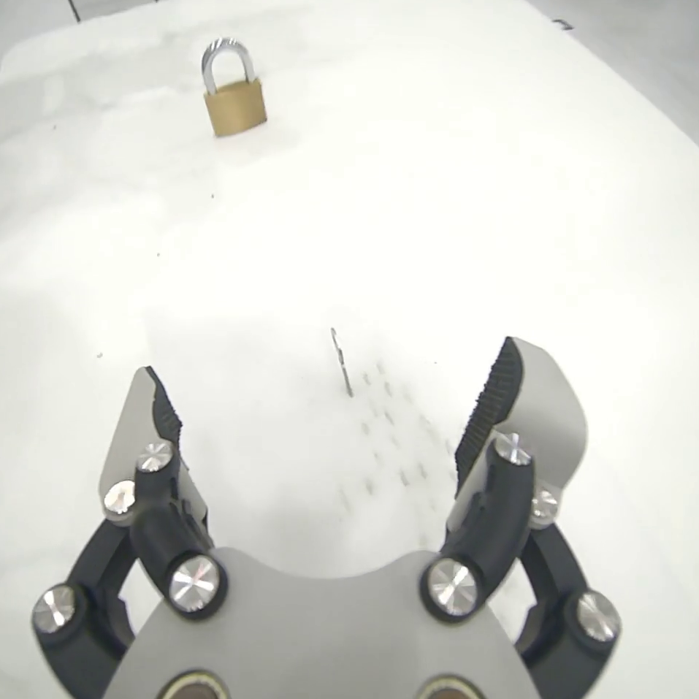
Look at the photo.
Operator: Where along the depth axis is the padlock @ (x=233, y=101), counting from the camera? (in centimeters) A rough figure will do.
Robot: Approximately 26 centimeters
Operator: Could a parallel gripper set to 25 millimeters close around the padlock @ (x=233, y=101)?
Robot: No
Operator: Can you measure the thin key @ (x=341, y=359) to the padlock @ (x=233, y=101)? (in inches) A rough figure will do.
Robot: Approximately 9 inches
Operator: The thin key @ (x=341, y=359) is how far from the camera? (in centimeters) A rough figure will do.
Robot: Approximately 19 centimeters
